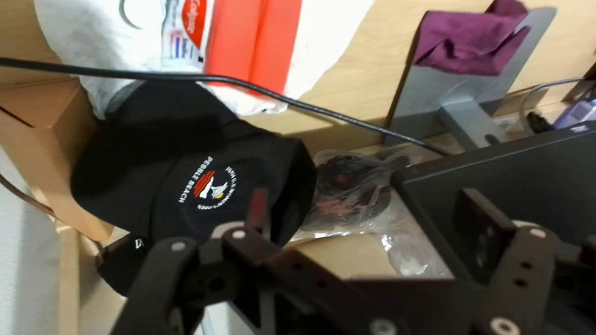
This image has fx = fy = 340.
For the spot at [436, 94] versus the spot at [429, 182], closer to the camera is the spot at [429, 182].
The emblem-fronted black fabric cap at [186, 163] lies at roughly 32.6 cm from the camera.
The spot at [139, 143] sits 30.5 cm from the camera.
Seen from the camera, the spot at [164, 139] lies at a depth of 31.3 cm.
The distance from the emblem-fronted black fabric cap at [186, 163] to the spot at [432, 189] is 22.8 cm.
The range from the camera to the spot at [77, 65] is 28.5 cm.
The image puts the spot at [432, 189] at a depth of 30.0 cm.
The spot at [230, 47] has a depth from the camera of 31.4 cm.
